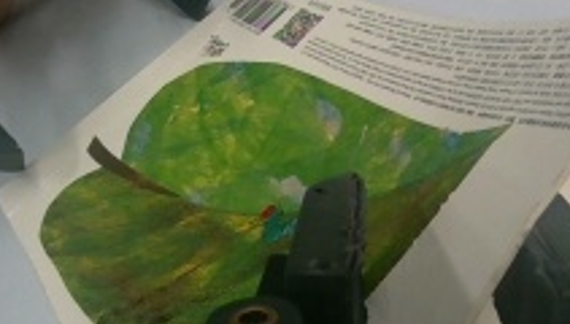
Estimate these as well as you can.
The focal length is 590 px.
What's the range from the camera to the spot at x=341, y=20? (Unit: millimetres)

225 millimetres.

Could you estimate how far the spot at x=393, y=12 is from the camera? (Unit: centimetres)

21.9 centimetres.

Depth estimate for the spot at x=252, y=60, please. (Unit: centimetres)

22.2 centimetres.

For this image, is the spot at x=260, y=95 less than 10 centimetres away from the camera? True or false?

False.

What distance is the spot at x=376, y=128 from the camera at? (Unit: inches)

7.0 inches.

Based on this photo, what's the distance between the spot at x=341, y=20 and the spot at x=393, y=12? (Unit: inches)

0.8 inches.

